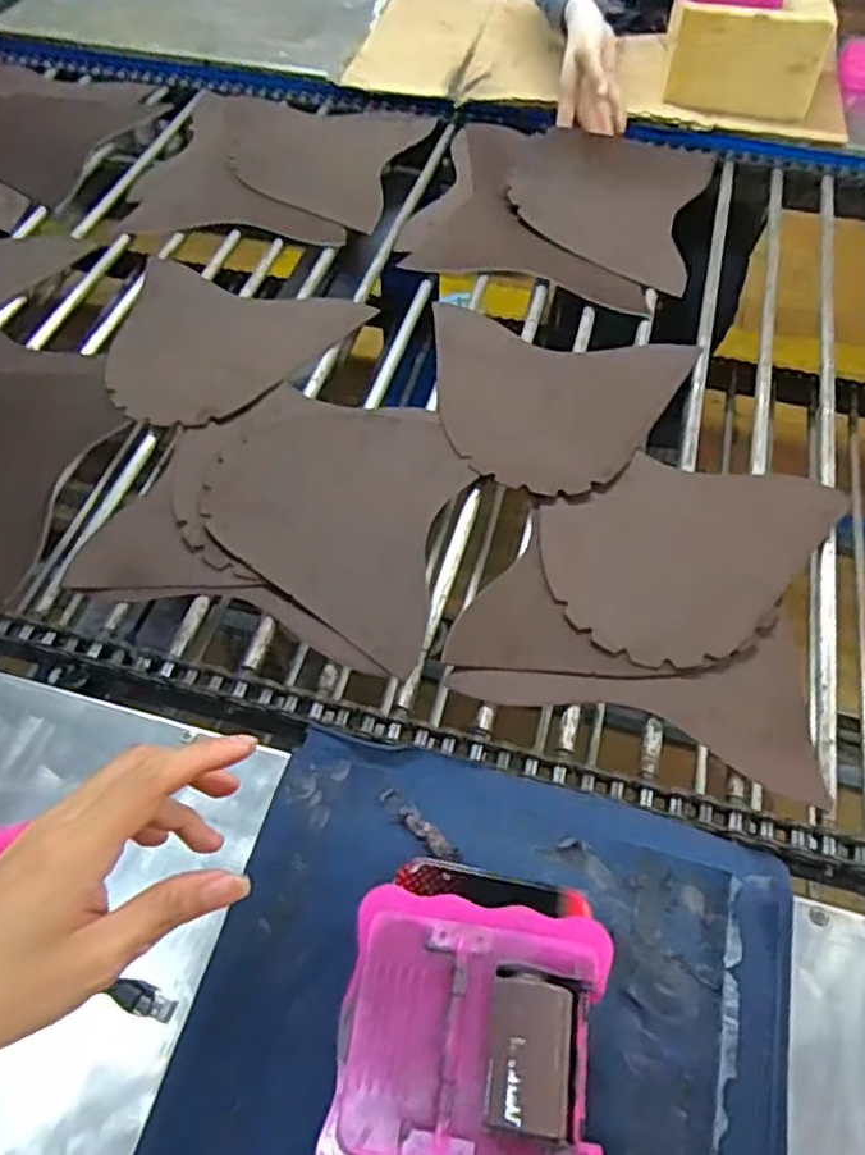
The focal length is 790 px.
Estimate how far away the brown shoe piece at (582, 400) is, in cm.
72.1
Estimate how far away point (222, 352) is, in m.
0.768
